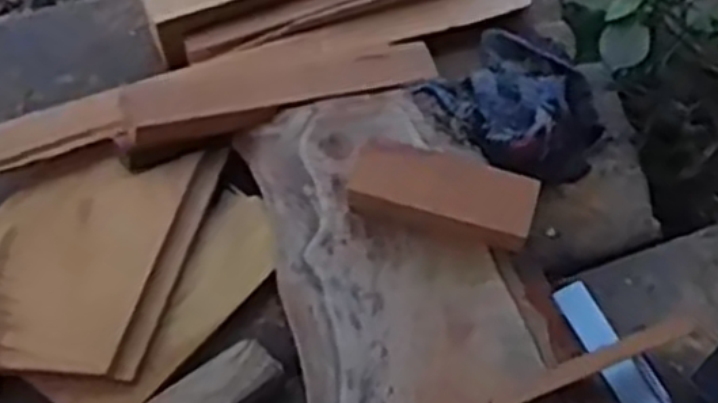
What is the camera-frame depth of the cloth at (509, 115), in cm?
89.9
